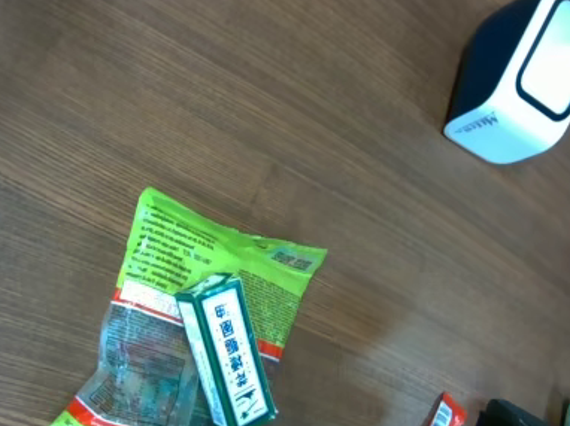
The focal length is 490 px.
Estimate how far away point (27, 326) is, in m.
0.287
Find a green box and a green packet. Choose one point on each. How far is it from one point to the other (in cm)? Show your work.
Green box: pixel (212, 304), depth ≈ 28.4 cm
Green packet: pixel (136, 419), depth ≈ 28.2 cm
Gap across the image ≈ 8.0 cm
Depth gap = 28.4 − 28.2 = 0.2 cm
Total distance = √(gap across the image² + depth gap²) = √(8.0² + 0.2²) = 8.0 cm
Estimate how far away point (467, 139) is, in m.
0.427
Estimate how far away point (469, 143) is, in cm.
43.4
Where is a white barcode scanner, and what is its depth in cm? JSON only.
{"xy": [537, 48], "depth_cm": 37.2}
